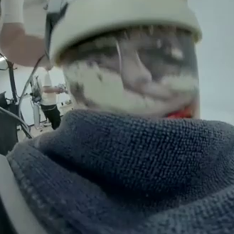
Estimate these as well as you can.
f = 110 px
camera range to pixel (220, 111): 25.2 cm.
range to pixel (216, 1): 10.1 cm.
more distant of pixel (232, 65) / pixel (214, 88): Pixel (214, 88).
pixel (209, 63) depth estimate: 22.9 cm.
pixel (209, 63) to pixel (216, 1) straight line: 21.0 cm.
pixel (229, 119) distance from lens: 22.5 cm.
lens-to-pixel (224, 87) distance: 21.0 cm.
